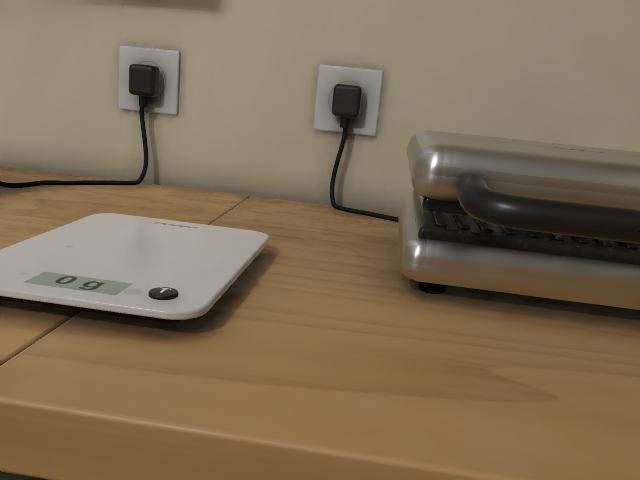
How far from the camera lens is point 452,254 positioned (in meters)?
0.46

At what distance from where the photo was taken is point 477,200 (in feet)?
1.30

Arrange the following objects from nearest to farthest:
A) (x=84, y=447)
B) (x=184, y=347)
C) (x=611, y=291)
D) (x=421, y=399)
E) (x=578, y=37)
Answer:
1. (x=84, y=447)
2. (x=421, y=399)
3. (x=184, y=347)
4. (x=611, y=291)
5. (x=578, y=37)

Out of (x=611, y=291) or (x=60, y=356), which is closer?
(x=60, y=356)

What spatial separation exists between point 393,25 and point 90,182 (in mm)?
441

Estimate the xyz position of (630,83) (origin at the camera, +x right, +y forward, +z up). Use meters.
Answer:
(0.382, 0.740, 0.192)

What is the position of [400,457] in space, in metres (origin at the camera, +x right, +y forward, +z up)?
(0.035, 0.260, -0.094)

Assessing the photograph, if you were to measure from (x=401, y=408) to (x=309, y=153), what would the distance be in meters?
0.55

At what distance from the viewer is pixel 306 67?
0.78 meters

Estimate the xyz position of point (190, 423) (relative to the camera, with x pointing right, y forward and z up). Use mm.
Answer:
(-58, 270, -82)

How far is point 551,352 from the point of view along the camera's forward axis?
0.39m

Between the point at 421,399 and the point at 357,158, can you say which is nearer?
the point at 421,399

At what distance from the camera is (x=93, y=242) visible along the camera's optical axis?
0.47 metres

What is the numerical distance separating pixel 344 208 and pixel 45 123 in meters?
0.44

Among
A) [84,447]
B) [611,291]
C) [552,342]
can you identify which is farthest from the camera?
[611,291]

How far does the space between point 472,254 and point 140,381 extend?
265 mm

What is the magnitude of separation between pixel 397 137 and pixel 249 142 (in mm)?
199

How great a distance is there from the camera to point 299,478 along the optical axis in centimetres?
26.5

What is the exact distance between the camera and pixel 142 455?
10.71 inches

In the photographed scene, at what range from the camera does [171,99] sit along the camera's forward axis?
80.9 centimetres

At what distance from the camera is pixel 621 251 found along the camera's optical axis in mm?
453

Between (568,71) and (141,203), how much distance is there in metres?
0.55

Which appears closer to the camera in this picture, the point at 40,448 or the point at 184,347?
the point at 40,448
